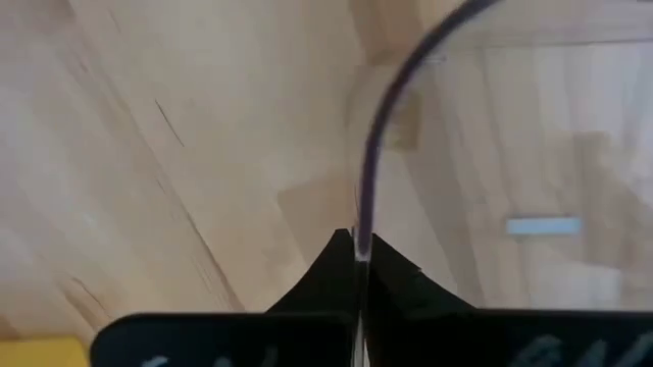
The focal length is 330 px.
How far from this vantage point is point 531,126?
18.1 cm

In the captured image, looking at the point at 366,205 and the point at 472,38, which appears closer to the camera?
the point at 472,38

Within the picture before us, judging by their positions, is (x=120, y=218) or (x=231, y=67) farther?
(x=120, y=218)

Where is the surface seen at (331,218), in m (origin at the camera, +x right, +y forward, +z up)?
(0.004, 0.195, -0.020)

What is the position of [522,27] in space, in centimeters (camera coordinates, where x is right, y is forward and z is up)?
(9.7, 16.0, 7.8)

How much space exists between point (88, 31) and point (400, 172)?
6.51 inches

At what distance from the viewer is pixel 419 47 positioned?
0.158 m

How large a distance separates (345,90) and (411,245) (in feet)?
0.336

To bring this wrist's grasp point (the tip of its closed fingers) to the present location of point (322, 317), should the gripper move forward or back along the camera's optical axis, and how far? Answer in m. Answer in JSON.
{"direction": "back", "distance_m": 0.074}

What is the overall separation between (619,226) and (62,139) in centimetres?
33.1

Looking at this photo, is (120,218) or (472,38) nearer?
(472,38)

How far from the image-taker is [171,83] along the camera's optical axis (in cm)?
16.0

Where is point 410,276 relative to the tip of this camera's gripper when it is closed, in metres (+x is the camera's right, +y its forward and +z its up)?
(0.008, -0.037, -0.002)

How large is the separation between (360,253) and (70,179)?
173 millimetres

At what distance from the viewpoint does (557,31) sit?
162 millimetres

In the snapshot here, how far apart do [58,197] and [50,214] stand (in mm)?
13

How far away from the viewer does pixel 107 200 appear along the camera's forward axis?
0.600ft

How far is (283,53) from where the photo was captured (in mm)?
156

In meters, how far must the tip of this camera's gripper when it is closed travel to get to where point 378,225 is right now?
0.090

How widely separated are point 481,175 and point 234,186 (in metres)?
0.141

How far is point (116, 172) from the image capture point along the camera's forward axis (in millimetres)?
177

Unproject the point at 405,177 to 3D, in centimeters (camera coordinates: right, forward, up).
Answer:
(4.5, 18.5, 0.4)

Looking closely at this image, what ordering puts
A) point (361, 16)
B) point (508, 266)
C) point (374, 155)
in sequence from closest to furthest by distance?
point (361, 16), point (374, 155), point (508, 266)

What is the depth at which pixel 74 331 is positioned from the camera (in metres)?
0.218

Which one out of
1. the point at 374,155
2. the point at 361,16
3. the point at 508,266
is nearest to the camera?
the point at 361,16

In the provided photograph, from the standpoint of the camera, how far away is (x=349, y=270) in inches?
2.97

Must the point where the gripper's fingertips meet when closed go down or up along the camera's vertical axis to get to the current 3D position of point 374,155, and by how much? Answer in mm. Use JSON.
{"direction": "up", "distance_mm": 34}
